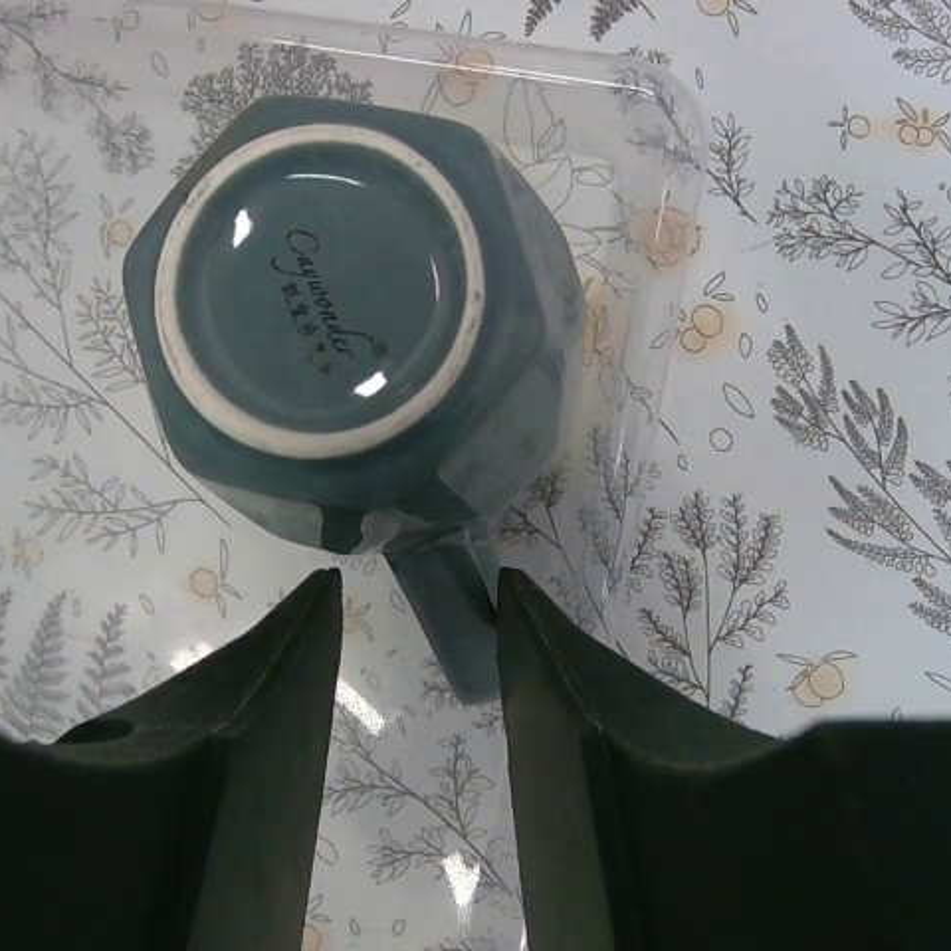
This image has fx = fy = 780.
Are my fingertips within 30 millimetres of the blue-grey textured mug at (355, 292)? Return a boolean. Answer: False
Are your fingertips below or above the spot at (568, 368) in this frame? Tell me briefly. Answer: The fingertips appear below the spot at (568, 368) in the frame.
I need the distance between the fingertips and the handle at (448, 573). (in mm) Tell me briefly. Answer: approx 13 millimetres
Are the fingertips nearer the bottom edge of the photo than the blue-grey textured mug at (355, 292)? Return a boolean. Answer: True
